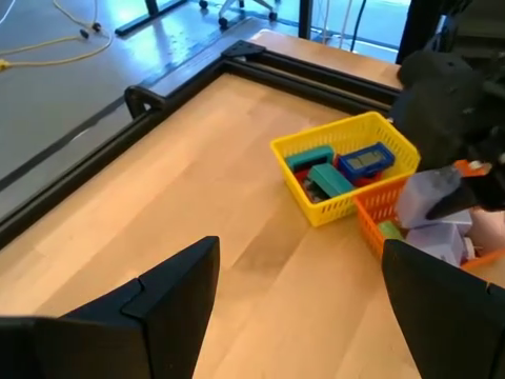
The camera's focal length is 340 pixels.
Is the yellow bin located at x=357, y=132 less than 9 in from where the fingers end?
No

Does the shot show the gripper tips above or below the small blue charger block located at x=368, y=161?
Below

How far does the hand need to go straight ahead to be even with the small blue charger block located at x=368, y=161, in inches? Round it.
Approx. 12 in

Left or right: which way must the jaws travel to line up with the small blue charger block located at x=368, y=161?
Right

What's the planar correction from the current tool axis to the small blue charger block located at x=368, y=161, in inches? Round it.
4 in right; 2 in down

